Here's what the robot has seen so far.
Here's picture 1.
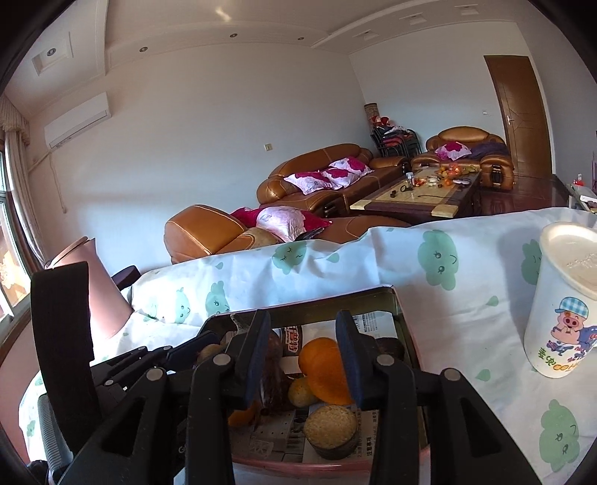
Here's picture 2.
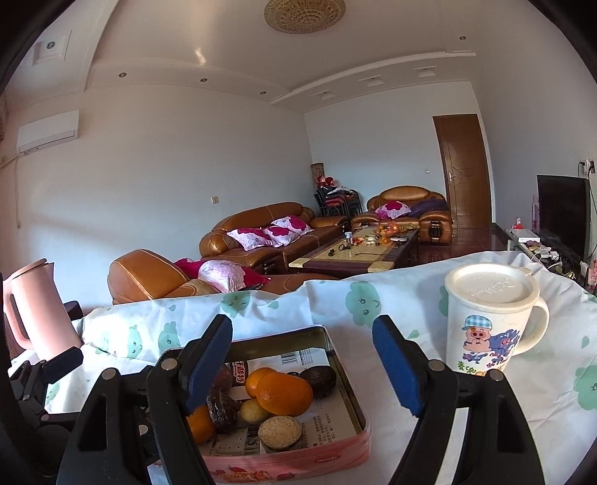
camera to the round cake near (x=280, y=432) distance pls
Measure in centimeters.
About 13 cm.
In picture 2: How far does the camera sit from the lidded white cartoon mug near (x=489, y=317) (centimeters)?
About 13 cm.
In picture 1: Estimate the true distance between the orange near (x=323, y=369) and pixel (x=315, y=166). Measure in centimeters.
I'd say 292 cm.
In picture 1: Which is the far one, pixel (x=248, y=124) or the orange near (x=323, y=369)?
Pixel (x=248, y=124) sits farther back.
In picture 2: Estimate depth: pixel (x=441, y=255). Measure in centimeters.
Around 259 cm.
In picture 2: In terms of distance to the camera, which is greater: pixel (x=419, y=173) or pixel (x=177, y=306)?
Looks like pixel (x=419, y=173).
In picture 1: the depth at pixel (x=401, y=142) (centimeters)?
Pixel (x=401, y=142) sits about 321 cm away.
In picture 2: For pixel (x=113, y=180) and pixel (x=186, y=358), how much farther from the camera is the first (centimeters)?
163 cm farther.
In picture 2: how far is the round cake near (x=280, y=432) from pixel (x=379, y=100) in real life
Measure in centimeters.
Looks like 484 cm.
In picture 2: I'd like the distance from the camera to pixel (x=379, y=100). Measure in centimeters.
Roughly 347 cm from the viewpoint.
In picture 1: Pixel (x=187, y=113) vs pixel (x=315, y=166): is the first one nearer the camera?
yep
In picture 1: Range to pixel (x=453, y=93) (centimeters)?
That's 242 cm.
